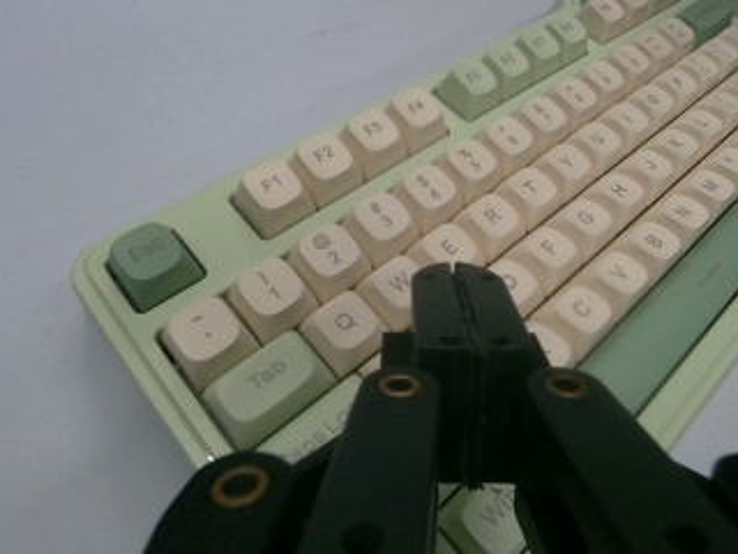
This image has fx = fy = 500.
(1) The surface at <619, 315> is how far from the camera?
Solution: ~5.3 inches
(2) The surface at <496, 144> is how far from the camera?
Solution: ~6.3 inches
(3) The surface at <467, 153> is how far from the camera?
Solution: ~6.2 inches
(4) The surface at <390, 144> is how far from the camera?
Solution: ~6.2 inches
(5) The surface at <628, 144> is how far from the camera?
Solution: ~6.8 inches
(6) The surface at <547, 114> is how far from the camera?
Solution: ~6.7 inches
(7) How far back from the lens is the surface at <439, 141>?
Solution: ~6.7 inches
(8) Give the 3D distance separating the surface at <390, 144> and the surface at <467, 153>.
Solution: ~1.0 inches
